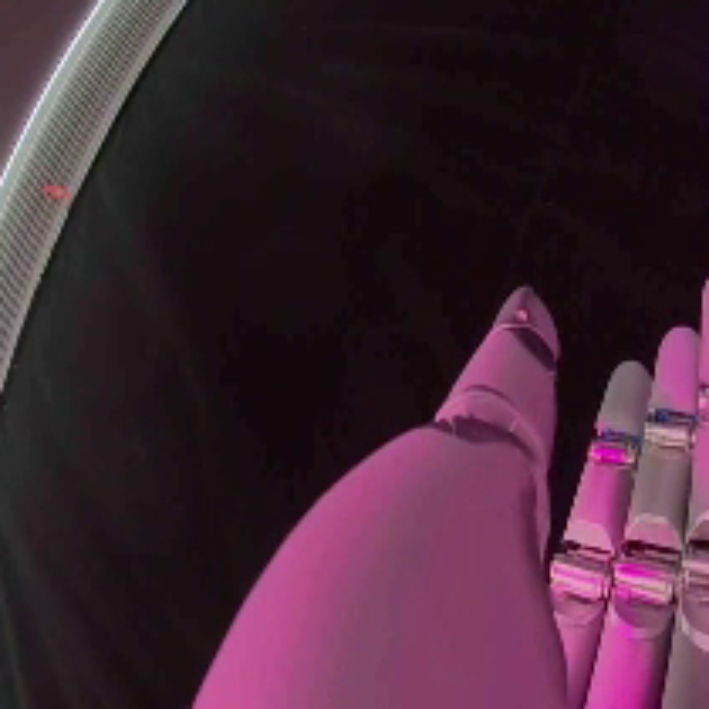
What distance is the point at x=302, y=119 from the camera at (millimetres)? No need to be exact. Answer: 858
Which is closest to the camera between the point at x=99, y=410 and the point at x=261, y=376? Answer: point at x=261, y=376
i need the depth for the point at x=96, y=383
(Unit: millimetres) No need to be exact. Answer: 880
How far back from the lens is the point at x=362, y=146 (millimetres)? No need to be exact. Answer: 780
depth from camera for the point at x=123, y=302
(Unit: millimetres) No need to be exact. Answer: 914
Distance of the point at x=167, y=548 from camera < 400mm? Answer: no
